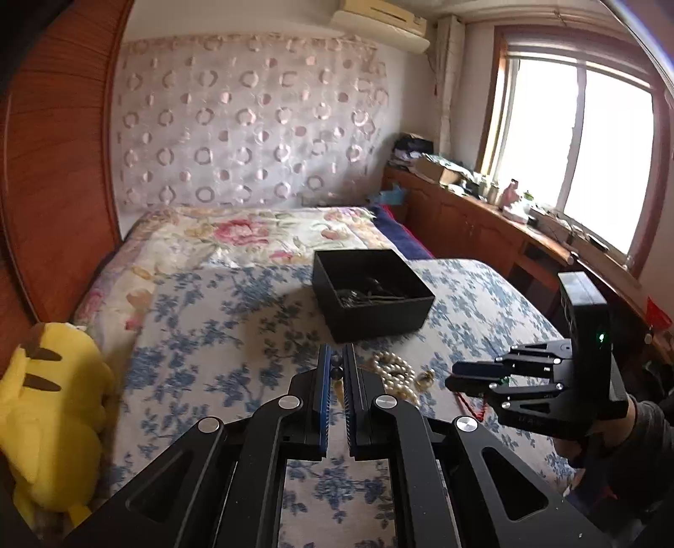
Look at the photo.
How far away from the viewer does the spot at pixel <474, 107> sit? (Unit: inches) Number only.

61.2

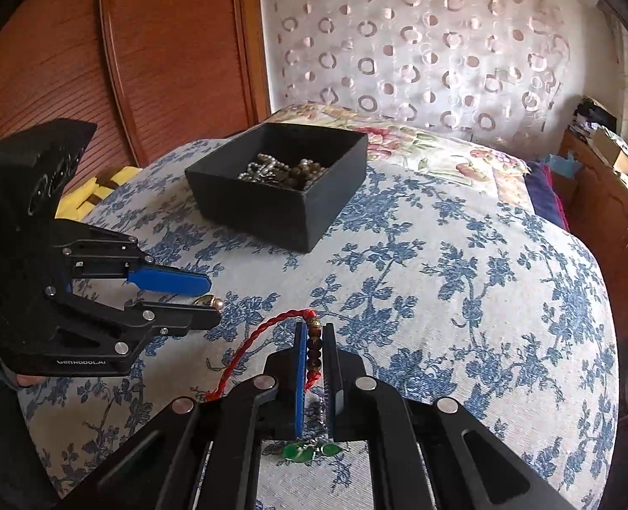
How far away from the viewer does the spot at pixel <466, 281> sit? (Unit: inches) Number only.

6.9

